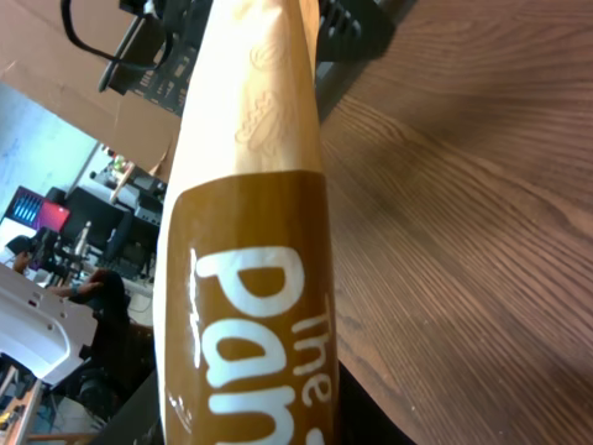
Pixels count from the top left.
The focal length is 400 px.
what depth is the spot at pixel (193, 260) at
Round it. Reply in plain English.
The spot at pixel (193, 260) sits about 6 cm away.
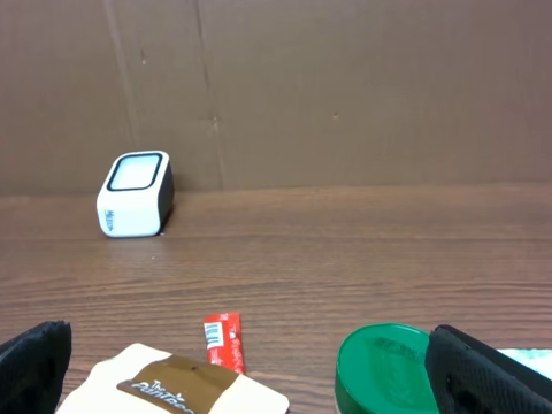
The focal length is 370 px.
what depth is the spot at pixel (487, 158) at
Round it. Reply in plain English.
The spot at pixel (487, 158) sits about 58 cm away.
